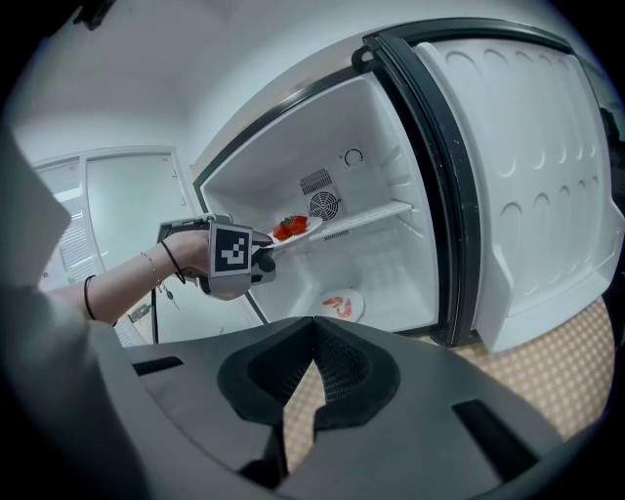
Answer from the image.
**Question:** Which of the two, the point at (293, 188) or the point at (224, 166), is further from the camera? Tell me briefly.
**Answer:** The point at (293, 188), by depth.

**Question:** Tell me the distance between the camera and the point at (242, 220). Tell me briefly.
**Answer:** 13.9 inches, roughly.

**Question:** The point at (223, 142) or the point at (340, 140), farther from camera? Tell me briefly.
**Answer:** The point at (223, 142).

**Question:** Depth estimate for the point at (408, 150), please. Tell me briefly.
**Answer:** It's roughly 5.8 inches from the lens.

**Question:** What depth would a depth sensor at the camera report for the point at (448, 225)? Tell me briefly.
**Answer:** About 5.4 inches.

